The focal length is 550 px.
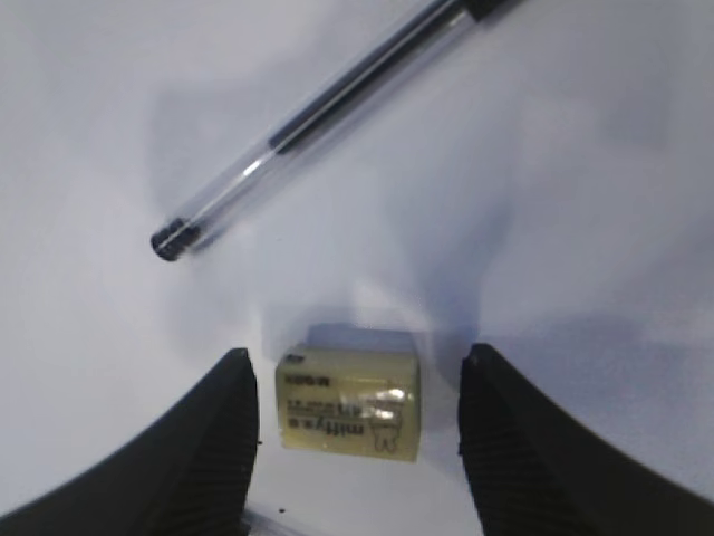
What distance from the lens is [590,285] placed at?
11.4 cm

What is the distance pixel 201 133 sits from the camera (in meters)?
0.122

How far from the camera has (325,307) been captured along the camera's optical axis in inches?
5.07

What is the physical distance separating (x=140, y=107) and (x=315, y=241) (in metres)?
0.049

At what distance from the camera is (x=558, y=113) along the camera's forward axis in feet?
0.345

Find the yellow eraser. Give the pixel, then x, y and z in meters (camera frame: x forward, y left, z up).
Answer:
(351,403), at (0.121, 0.002, -0.034)

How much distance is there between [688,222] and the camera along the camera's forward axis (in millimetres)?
106

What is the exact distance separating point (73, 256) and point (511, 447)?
0.114 m

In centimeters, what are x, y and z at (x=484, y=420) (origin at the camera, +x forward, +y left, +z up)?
(9.9, -2.2, -3.1)

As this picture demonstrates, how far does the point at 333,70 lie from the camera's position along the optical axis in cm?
11.1

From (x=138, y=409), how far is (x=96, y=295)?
0.034m

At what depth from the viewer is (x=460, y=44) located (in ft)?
0.345

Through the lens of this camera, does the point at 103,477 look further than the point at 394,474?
No

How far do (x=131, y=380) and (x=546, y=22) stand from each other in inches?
5.18

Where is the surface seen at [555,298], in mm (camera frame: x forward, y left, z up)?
(116, -41, -11)

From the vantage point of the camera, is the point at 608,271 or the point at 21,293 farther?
the point at 21,293

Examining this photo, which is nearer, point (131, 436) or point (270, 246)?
point (270, 246)

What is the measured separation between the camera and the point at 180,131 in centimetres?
12.3
